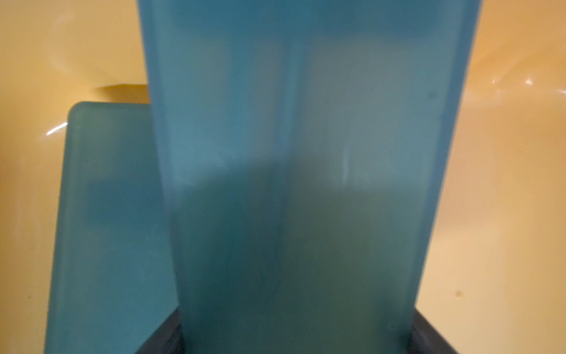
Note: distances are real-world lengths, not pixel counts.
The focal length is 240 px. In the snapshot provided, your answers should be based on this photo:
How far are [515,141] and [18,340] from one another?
0.29m

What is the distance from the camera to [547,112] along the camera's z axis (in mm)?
139

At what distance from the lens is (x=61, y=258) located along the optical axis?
10.5 cm

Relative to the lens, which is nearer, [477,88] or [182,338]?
[182,338]

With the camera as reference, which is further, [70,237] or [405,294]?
[405,294]

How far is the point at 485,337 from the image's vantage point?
134 mm

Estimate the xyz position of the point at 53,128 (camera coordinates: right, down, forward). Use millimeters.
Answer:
(-126, -25, 136)

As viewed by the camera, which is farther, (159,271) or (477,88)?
(477,88)

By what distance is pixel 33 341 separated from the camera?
0.440 ft

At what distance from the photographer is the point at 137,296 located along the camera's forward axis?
10.4 centimetres

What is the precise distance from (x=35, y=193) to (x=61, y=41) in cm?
8.5

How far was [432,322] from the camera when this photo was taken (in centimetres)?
13.4

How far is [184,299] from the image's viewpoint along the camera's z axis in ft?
0.22

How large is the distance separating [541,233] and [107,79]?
0.817ft

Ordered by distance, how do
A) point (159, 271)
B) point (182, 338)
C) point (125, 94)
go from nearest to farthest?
point (182, 338) → point (159, 271) → point (125, 94)

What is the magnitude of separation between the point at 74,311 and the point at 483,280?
0.20 meters

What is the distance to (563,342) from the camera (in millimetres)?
133

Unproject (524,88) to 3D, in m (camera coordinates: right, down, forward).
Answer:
(0.145, -0.049, 0.138)

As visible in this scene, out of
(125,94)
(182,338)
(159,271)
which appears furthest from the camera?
(125,94)

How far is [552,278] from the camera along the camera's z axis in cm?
13.5

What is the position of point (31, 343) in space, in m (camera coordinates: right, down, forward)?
(-0.131, 0.081, 0.134)

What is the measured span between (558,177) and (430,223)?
0.271 ft

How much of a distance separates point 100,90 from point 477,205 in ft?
0.71
